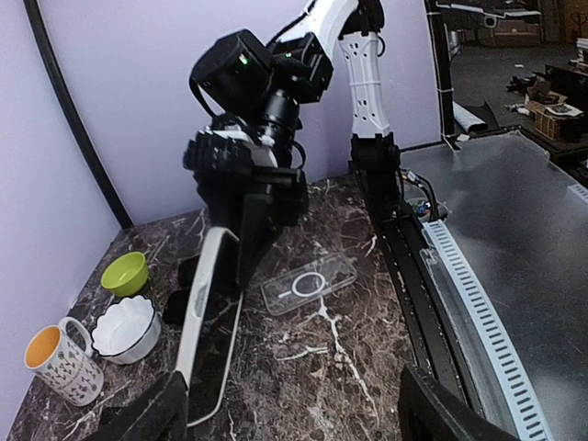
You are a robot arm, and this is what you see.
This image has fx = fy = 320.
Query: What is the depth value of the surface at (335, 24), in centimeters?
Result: Its depth is about 36.6 centimeters.
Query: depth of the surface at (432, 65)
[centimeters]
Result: Depth: 68.2 centimeters.
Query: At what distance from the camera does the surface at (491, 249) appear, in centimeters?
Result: 44.1 centimeters or so.
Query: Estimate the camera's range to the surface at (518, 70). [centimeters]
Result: Roughly 353.3 centimeters.
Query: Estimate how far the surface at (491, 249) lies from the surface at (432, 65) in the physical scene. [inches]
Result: I get 20.0 inches.
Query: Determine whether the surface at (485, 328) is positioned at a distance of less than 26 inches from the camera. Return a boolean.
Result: True
